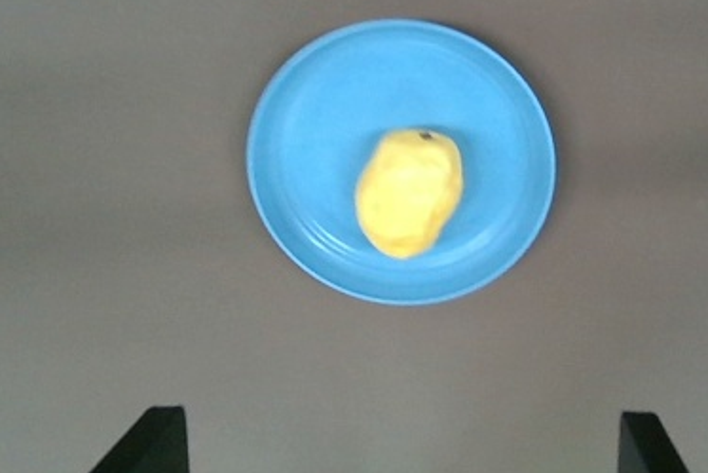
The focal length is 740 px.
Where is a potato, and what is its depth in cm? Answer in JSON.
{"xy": [410, 194], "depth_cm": 45.8}
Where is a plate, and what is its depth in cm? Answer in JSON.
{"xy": [302, 158], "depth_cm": 48.7}
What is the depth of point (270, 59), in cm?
46.7
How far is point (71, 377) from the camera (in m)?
0.562
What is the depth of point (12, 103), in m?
0.479
